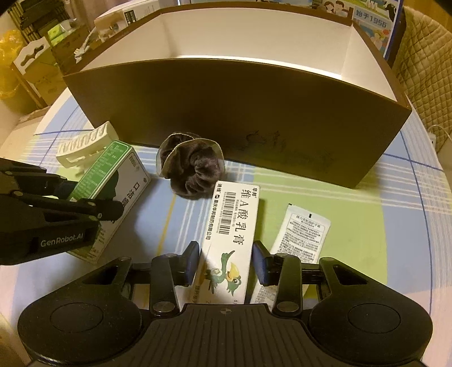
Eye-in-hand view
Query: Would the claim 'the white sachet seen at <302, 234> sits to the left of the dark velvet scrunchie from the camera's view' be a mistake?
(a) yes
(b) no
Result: a
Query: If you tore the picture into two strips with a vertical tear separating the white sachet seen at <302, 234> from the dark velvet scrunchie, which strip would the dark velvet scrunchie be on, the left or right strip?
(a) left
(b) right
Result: a
